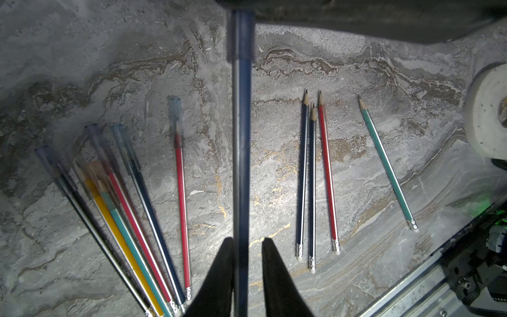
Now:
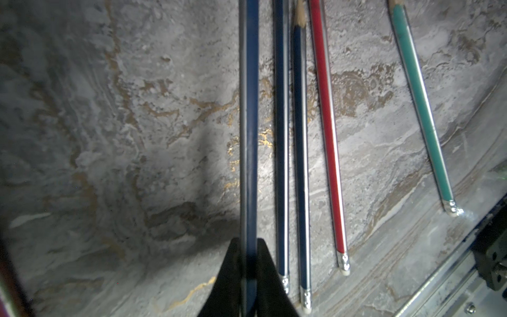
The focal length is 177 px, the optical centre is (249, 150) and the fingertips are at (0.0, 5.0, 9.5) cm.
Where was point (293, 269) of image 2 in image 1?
[305, 244]
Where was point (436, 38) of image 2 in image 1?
[392, 122]
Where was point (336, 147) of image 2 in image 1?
[331, 176]
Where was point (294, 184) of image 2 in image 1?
[308, 194]
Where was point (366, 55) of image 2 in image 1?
[348, 131]
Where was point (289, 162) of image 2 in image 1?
[305, 182]
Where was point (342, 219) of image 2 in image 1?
[334, 218]
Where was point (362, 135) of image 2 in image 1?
[347, 172]
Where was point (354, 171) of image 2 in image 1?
[343, 192]
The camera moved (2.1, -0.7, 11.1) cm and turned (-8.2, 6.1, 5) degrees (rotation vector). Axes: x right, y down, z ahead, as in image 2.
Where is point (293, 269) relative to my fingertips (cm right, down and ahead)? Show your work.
Same point in image 1: (305, 244)
Lens distortion: small
With the camera's turn undone = (305, 244) rotated by (8.2, -6.1, -5) degrees = (288, 208)
Shift in y = 208 − 269 = -61 px
Pixels from centre = 208 − 150 = 58 px
Depth = (focal length × move down − pixels from centre × move ahead) ÷ shift = (177 × (-0.7) − 58 × 11.1) ÷ (-61) = (-123.9 − 643.8) ÷ (-61) = -767.7 ÷ (-61) = 12.6 cm
Right of the camera ≈ 3.1 cm
Down from the camera ≈ 8.0 cm
From the fingertips = (right, down, depth) − fingertips = (3.1, 8.0, 12.6) − (0.0, 5.0, 9.5) = (3.1, 3.0, 3.1) cm
Between the fingers? no
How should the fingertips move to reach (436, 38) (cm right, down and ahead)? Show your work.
Same point in image 1: (392, 122)
Lens distortion: small
With the camera's turn undone = (392, 122) rotated by (8.2, -6.1, -5) degrees = (364, 87)
Shift in x = 364 − 436 = -72 px
Pixels from centre = 364 − 249 = 115 px
Depth = (focal length × move right − pixels from centre × move ahead) ÷ shift = (177 × 2.1 − 115 × 11.1) ÷ (-72) = (371.7 − 1276.5) ÷ (-72) = -904.8 ÷ (-72) = 12.6 cm
Right of the camera ≈ 13.4 cm
Down from the camera ≈ -7.4 cm
From the fingertips = (right, down, depth) − fingertips = (13.4, -7.4, 12.6) − (0.0, 5.0, 9.5) = (13.4, -12.4, 3.1) cm
Between the fingers? no
